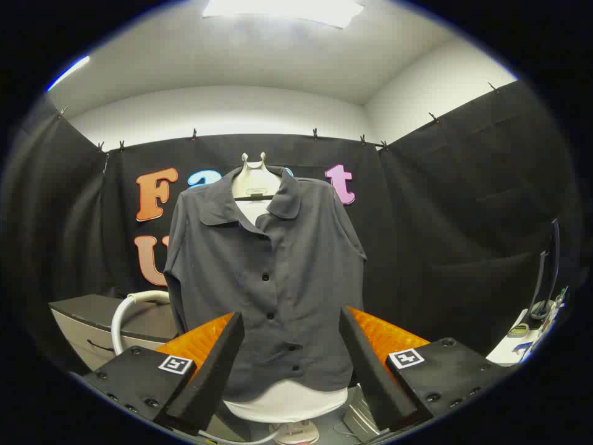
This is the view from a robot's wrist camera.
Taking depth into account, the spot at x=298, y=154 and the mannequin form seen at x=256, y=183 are 847 mm apart.
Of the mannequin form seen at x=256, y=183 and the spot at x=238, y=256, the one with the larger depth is the mannequin form seen at x=256, y=183.
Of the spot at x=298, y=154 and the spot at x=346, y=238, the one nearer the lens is the spot at x=346, y=238.
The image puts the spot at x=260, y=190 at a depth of 476 mm.
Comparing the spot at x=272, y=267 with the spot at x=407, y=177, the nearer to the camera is the spot at x=272, y=267.
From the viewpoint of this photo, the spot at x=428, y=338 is 856 mm away.
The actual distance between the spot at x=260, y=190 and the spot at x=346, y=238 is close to 241 mm.
